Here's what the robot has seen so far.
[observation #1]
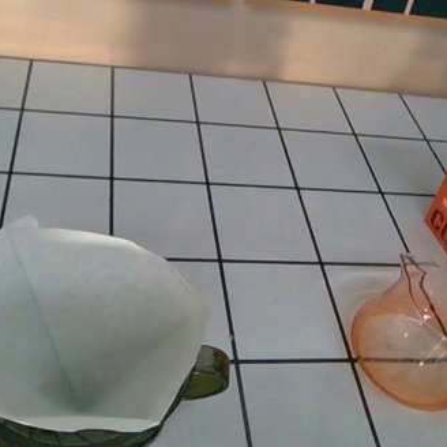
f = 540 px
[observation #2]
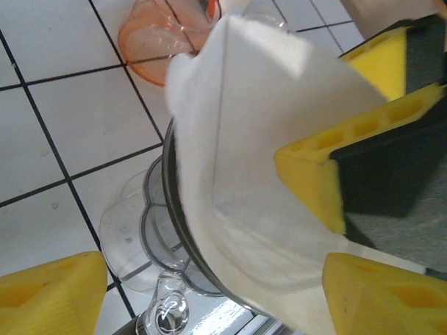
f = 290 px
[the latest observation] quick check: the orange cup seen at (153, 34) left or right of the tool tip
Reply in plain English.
Left for the orange cup seen at (153, 34).
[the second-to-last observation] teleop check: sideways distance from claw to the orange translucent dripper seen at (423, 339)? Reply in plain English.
Estimate: 20.5 centimeters to the right.
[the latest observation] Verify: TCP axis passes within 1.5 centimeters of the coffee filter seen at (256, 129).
no
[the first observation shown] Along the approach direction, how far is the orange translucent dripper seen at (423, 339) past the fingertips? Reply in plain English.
Estimated 30.2 centimeters.
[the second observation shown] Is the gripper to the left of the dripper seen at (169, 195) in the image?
no
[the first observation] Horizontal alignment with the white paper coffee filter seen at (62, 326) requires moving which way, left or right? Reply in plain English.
Left, judging by the image.
